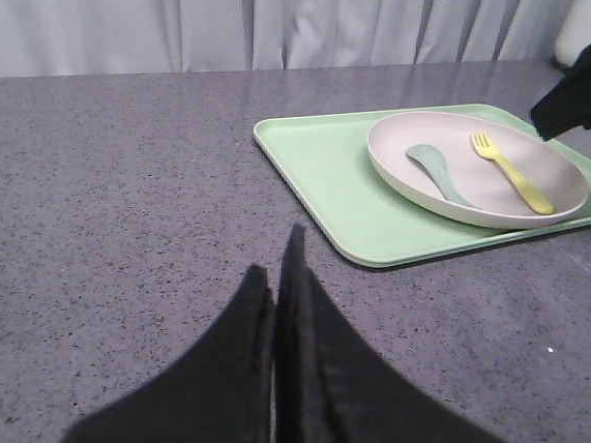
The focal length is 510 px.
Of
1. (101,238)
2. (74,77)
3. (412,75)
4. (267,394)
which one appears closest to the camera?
(267,394)

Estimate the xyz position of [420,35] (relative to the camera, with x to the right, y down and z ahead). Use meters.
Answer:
(0.222, -0.330, 0.890)

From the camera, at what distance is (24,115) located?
567 mm

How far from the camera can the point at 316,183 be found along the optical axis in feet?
1.676

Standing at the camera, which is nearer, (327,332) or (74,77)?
(327,332)

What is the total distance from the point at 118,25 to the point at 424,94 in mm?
453

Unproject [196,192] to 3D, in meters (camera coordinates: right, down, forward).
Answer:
(-0.094, -0.028, 0.479)

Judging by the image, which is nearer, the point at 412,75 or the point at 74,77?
the point at 74,77

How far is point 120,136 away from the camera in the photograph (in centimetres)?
55.3

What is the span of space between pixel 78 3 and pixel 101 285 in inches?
17.15

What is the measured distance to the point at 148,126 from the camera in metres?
0.579

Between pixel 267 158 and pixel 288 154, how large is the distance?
0.024m

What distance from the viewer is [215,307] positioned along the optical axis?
1.192 ft

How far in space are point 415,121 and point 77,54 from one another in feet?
1.484

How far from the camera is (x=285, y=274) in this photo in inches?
4.88

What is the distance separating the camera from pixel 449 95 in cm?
78.0

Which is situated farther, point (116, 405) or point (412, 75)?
point (412, 75)

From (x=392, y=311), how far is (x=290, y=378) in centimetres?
30.2

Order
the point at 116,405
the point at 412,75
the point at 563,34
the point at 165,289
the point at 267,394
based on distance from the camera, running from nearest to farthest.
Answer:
the point at 116,405, the point at 267,394, the point at 165,289, the point at 412,75, the point at 563,34

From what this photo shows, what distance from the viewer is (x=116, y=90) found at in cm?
65.1

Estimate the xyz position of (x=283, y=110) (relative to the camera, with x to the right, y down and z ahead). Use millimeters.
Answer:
(-16, -147, 662)

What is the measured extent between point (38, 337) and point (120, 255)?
0.089 meters

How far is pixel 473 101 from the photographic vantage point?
0.769 meters
